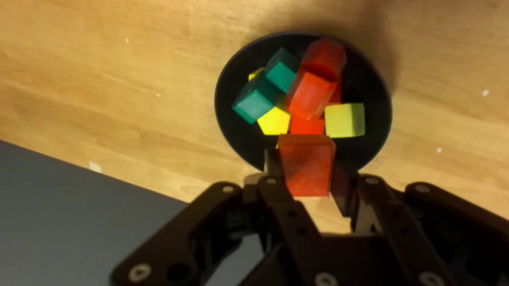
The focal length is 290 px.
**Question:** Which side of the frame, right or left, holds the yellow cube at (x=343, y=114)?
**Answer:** right

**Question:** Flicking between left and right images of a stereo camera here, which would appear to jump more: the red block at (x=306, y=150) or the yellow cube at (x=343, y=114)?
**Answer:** the red block

